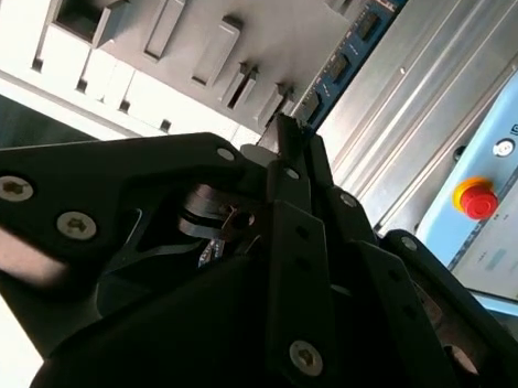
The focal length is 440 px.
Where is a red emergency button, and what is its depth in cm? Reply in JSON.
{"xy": [474, 197], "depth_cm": 36.7}
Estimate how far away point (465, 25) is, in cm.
35.3
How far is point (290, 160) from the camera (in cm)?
13.2
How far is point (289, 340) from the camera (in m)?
0.067
